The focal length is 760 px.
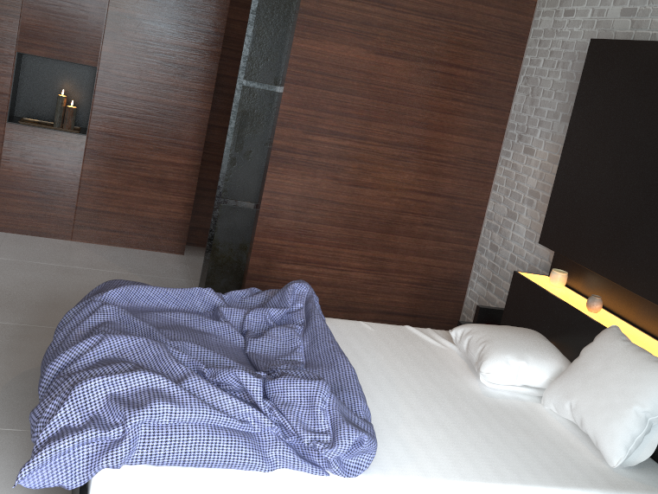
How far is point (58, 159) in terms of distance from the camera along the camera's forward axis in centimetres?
544

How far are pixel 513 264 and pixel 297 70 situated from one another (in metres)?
1.76

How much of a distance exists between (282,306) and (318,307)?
41cm

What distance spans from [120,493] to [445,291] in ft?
10.9

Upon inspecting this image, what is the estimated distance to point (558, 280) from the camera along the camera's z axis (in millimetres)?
3948

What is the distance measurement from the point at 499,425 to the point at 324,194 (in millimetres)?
2125

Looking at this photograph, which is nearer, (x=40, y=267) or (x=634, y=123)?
(x=634, y=123)

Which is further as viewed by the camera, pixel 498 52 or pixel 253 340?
pixel 498 52

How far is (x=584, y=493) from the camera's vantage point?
2.65m

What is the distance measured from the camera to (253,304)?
3484mm

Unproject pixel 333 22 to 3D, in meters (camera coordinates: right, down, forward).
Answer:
(0.03, -1.34, 4.47)

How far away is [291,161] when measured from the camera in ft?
15.2

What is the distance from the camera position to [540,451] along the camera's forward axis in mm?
2873

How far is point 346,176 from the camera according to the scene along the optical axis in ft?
15.6

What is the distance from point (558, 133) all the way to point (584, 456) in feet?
6.90

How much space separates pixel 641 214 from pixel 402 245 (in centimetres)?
181

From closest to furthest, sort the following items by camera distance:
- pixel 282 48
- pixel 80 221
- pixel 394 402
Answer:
pixel 394 402, pixel 282 48, pixel 80 221

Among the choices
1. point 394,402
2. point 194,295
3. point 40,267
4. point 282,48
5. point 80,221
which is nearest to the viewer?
point 394,402

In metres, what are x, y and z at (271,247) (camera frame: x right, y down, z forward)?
(-0.36, 0.00, 4.76)

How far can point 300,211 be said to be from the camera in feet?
15.6

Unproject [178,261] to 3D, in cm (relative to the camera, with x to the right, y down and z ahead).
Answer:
(-112, 11, 570)

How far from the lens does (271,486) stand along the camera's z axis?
232cm

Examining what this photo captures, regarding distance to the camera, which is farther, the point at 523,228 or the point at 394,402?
the point at 523,228
